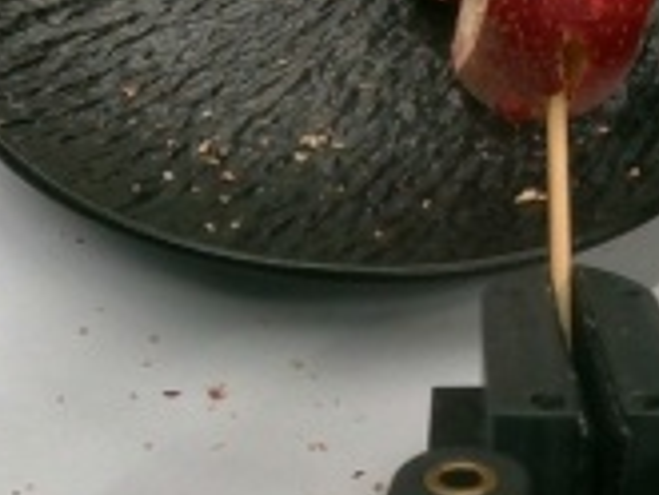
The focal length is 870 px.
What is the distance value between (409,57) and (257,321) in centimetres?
9.5

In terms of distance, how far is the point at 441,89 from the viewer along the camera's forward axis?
23.4 centimetres

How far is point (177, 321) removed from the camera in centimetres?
19.2

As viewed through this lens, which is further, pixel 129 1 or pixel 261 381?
pixel 129 1

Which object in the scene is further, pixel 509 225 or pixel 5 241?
pixel 5 241

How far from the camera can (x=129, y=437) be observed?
17.3 cm

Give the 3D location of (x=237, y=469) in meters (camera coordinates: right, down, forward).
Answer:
(-0.017, 0.042, 0.168)

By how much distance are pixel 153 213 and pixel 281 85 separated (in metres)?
0.065

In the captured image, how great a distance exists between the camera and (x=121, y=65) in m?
0.232

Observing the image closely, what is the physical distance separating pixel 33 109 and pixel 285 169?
57mm

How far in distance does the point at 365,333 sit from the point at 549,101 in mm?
89

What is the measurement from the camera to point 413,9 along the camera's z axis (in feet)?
0.857

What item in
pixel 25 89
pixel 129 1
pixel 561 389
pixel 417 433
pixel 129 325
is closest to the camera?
pixel 561 389

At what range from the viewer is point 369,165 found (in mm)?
209

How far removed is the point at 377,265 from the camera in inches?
6.79

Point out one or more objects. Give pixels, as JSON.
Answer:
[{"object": "skewer", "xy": [553, 189]}]

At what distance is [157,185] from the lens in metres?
0.194

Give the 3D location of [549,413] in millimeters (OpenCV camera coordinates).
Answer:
(20, 15, 75)
